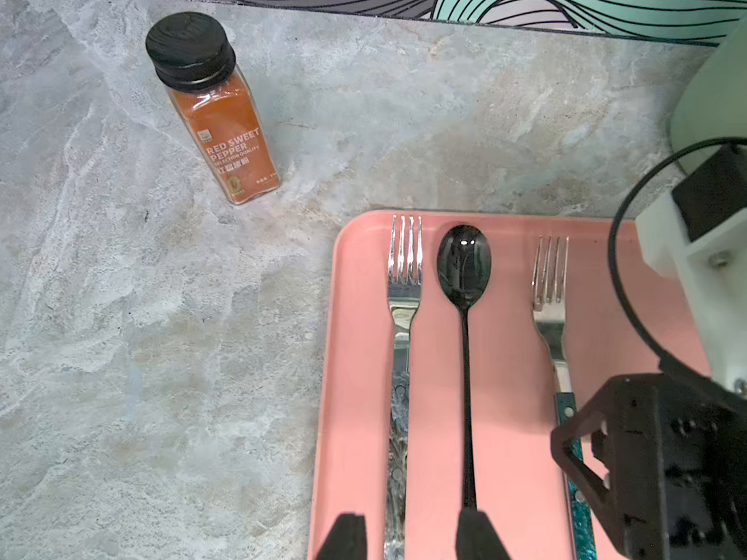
Which would survive longer if the image were gradually cropped from the right: the silver fork at (404, 254) or the grey-handled fork at (552, 249)? the silver fork
In Hebrew reading order, which of the grey-handled fork at (552, 249) or the silver fork at (404, 254) would be read last? the silver fork
